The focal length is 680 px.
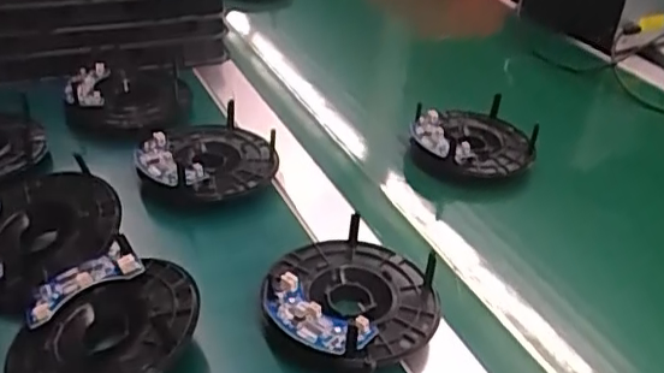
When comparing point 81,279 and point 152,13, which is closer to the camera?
point 81,279

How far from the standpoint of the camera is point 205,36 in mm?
681

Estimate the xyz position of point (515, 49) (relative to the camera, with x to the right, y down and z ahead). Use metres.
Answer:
(0.245, -0.183, 0.910)

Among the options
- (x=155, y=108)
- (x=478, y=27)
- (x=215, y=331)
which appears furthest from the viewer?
(x=478, y=27)

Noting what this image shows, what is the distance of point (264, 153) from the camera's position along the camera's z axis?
1.714 feet

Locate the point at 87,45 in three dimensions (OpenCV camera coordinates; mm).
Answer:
(-232, -134, 644)

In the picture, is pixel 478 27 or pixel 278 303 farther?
pixel 478 27

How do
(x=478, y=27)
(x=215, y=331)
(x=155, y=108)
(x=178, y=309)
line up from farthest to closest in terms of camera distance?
1. (x=478, y=27)
2. (x=155, y=108)
3. (x=215, y=331)
4. (x=178, y=309)

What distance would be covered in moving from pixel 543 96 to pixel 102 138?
58.7 cm

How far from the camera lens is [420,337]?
1.227 feet

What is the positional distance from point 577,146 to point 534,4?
19.0 cm

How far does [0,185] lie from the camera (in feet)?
1.48

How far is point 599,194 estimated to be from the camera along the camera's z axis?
0.93 meters

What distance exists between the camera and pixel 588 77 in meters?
0.80

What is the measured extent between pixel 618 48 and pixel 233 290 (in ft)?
1.88

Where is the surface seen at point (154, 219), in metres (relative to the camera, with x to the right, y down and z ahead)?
(-0.120, 0.022, 0.461)

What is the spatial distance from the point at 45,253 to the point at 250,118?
8.91 inches

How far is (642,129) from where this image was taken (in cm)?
86.7

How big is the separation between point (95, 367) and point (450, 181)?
1.018 feet

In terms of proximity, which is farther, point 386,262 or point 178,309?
point 386,262

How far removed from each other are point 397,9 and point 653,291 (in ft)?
2.06

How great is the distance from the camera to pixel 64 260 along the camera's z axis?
1.310ft

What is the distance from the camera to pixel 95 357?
0.35 m
